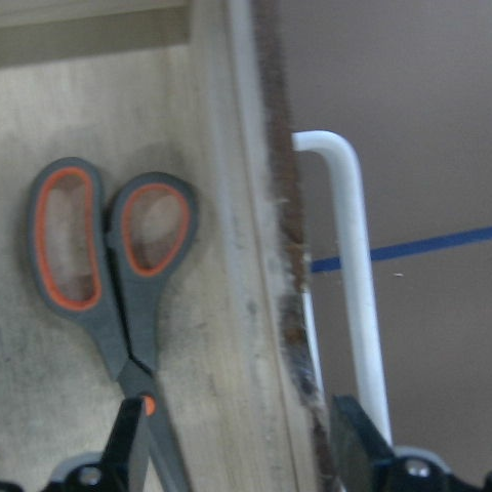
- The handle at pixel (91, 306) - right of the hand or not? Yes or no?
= no
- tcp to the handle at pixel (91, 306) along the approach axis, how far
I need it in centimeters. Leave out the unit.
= 5.9
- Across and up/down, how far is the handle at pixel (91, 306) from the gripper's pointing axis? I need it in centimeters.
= left: 6.3, then up: 2.5
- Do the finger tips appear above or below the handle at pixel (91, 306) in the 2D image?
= below
